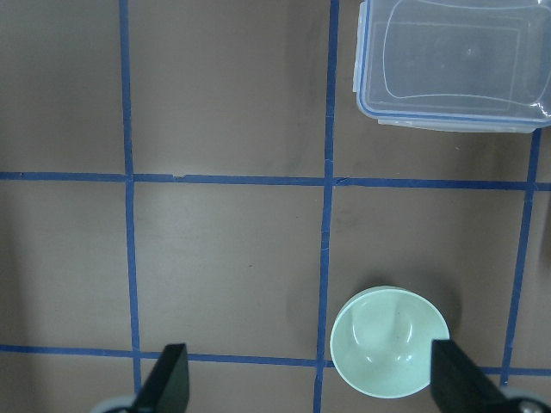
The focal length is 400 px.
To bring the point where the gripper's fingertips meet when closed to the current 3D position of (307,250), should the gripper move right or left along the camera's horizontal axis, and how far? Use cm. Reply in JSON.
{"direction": "right", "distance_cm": 2.6}

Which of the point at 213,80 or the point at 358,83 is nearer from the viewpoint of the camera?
the point at 358,83

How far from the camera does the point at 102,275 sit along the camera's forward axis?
1.703 ft

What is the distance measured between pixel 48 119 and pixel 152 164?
0.456ft

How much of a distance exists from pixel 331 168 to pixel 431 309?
196mm

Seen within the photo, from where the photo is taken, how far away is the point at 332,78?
463 millimetres

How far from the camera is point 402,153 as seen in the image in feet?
1.55

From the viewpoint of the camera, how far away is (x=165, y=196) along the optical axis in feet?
1.63

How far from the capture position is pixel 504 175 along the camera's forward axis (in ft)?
1.54

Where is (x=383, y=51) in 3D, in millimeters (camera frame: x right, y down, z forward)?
(110, -161, 414)

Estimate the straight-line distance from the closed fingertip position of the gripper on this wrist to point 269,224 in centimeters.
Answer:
33.8

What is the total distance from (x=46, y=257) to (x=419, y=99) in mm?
496

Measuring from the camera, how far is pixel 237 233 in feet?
1.64

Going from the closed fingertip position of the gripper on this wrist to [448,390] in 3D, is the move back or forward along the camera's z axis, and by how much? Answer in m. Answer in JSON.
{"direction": "back", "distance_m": 0.029}

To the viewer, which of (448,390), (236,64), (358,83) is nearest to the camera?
(448,390)

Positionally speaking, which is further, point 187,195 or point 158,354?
point 158,354

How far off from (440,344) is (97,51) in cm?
48.7

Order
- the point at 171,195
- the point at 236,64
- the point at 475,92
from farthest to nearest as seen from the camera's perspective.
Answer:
the point at 171,195 > the point at 236,64 > the point at 475,92

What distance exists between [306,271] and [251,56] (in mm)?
267

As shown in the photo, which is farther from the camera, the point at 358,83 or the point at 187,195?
the point at 187,195

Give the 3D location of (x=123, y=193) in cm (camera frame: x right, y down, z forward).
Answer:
(-19.1, -1.7, 49.9)

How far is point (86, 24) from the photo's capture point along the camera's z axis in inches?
18.40

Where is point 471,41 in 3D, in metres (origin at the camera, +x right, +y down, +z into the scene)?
(0.206, -0.176, 0.425)

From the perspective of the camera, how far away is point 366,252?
1.626 ft

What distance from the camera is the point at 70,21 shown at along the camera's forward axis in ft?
1.53

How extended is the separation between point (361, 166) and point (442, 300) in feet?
0.65

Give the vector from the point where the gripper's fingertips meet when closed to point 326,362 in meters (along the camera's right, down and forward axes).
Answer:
(0.053, 0.147, 0.363)
